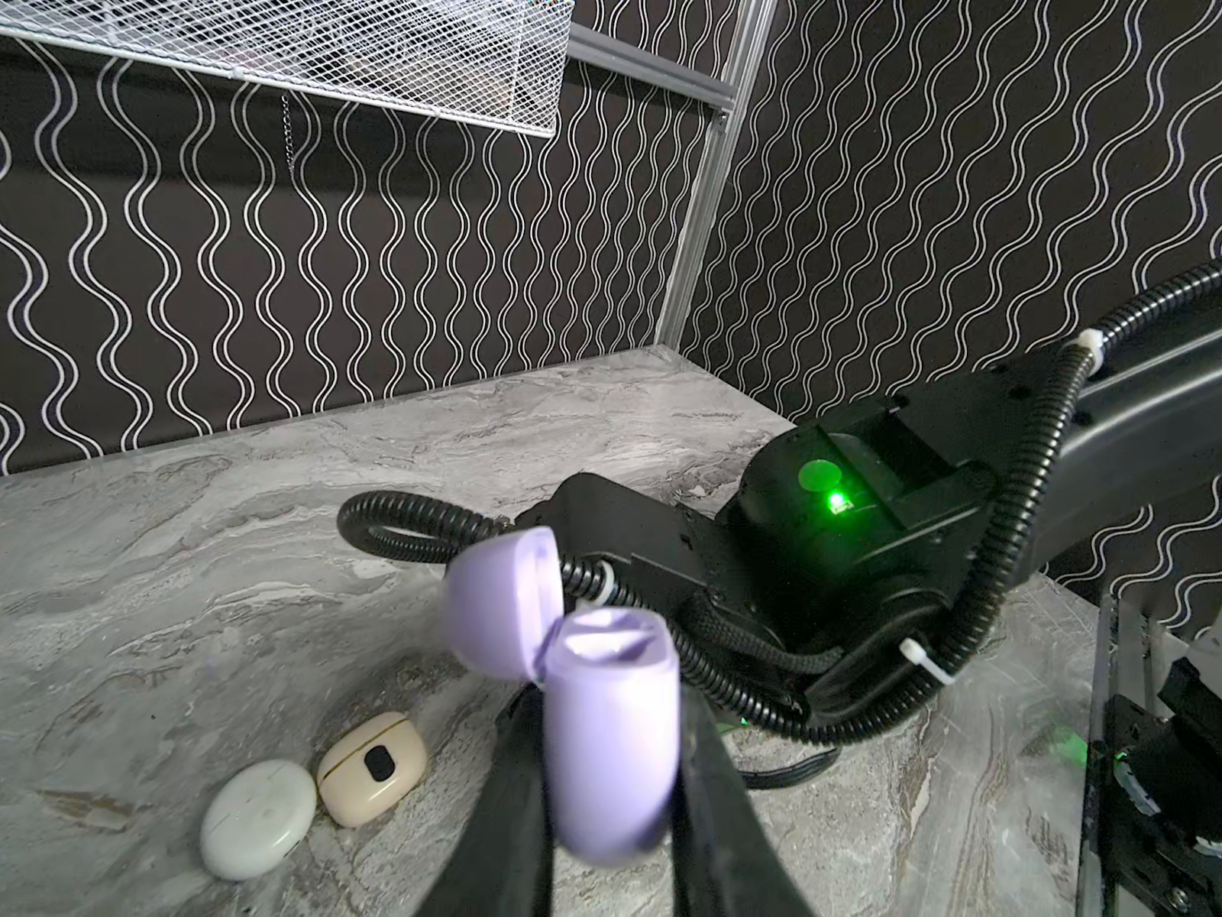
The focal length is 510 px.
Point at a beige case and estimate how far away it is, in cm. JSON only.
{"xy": [373, 766], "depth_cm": 28.8}
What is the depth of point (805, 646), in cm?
17.8
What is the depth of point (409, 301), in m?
0.628
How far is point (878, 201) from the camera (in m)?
0.724
